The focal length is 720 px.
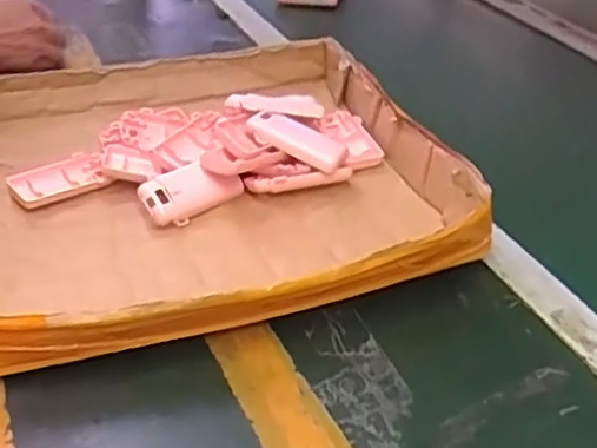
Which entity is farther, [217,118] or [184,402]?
[217,118]

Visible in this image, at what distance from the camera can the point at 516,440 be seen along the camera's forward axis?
461 millimetres

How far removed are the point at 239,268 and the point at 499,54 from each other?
154.1 cm

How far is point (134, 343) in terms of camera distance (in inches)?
18.78

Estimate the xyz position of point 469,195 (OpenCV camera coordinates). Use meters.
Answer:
(0.135, -0.023, 0.578)

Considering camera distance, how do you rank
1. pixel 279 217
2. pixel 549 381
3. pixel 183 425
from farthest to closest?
pixel 279 217 → pixel 549 381 → pixel 183 425

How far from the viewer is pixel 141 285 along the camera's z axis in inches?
22.36

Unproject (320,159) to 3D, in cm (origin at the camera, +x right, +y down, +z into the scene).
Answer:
(1.9, -5.6, 63.3)

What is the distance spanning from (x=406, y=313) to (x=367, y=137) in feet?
0.771

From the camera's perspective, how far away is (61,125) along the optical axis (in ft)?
2.190

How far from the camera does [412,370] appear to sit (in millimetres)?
501

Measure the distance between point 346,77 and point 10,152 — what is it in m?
0.333

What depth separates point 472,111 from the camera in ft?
6.682

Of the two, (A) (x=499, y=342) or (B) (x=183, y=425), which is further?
(A) (x=499, y=342)

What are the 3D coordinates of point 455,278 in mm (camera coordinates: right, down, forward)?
(122, 43, 571)

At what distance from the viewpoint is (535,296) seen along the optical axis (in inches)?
22.15

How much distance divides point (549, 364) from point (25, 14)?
562 millimetres

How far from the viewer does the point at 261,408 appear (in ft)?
1.523

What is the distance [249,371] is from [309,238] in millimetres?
148

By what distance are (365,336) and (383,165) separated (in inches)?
8.49

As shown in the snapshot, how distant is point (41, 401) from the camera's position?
461 mm

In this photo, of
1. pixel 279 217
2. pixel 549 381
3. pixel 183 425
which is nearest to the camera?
pixel 183 425
